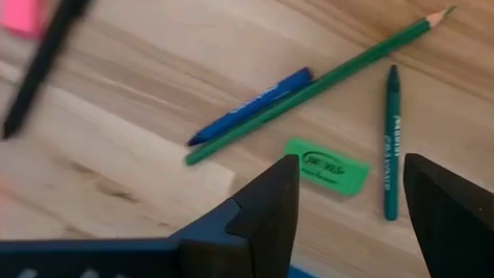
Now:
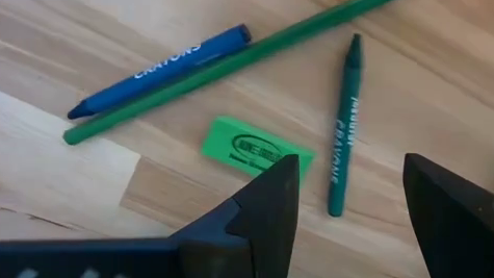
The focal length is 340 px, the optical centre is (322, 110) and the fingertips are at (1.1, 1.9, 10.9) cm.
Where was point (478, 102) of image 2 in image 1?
out of view
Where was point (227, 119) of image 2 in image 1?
[298, 140]
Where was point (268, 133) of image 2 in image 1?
[331, 150]
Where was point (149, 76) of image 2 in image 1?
[241, 111]
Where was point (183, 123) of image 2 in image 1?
[266, 145]
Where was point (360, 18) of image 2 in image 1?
[395, 52]
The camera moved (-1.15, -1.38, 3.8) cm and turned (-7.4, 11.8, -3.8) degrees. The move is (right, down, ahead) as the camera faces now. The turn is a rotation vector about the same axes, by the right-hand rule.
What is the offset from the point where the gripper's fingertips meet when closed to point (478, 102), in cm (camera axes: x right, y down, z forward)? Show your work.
Same point in image 1: out of view, so can't triangulate
Depth ≈ 15.8 cm
Right of the camera = (x − centre x) × depth ÷ focal length = (478 − 322) × 15.8 ÷ 340 = 7.2 cm
Down from the camera = (y − centre y) × depth ÷ focal length = (102 − 110) × 15.8 ÷ 340 = -0.4 cm
Offset = (right, down, depth) − fingertips = (7.2, -0.4, 15.8) − (1.1, 1.9, 10.9) = (6.1, -2.3, 4.9) cm
Between the fingers? no
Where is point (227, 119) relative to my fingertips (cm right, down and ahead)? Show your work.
Same point in image 1: (298, 140)
Lens distortion: small
With the camera's turn undone = (298, 140) rotated by (7.4, -11.8, 3.8) degrees = (225, 92)
Parallax in y = 92 − 119 = -27 px
Pixels from centre = 92 − 110 = -18 px
Depth = (focal length × move down − pixels from centre × move ahead) ÷ parallax = (340 × (-1.38) − (-18) × 3.8) ÷ (-27) = (-469.2 − (-68.4)) ÷ (-27) = -400.8 ÷ (-27) = 14.8 cm
Right of the camera = (x − centre x) × depth ÷ focal length = (227 − 322) × 14.8 ÷ 340 = -4.1 cm
Down from the camera = (y − centre y) × depth ÷ focal length = (119 − 110) × 14.8 ÷ 340 = 0.4 cm
Offset = (right, down, depth) − fingertips = (-4.1, 0.4, 14.8) − (1.1, 1.9, 10.9) = (-5.2, -1.5, 3.9) cm
Between the fingers? no
